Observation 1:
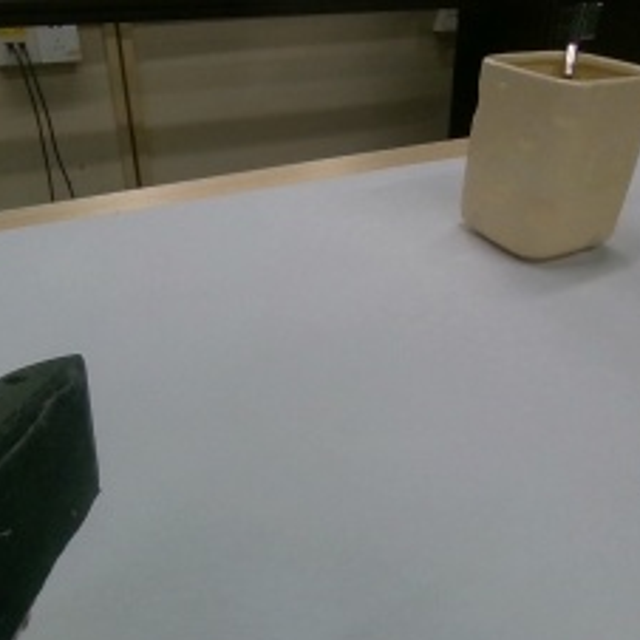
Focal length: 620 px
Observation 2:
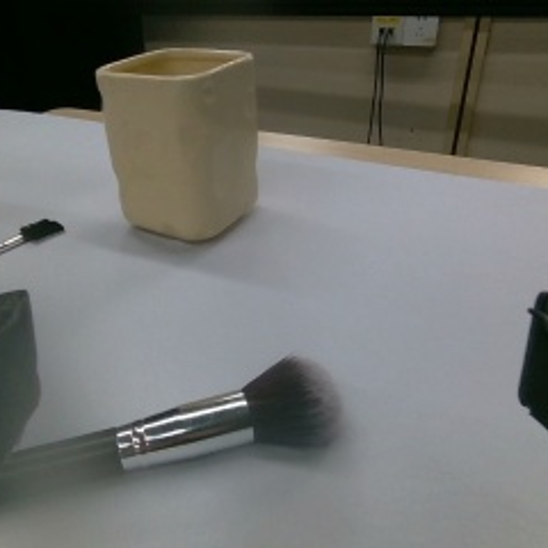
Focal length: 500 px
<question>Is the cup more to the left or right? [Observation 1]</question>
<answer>right</answer>
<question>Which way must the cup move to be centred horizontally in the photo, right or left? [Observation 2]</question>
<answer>right</answer>
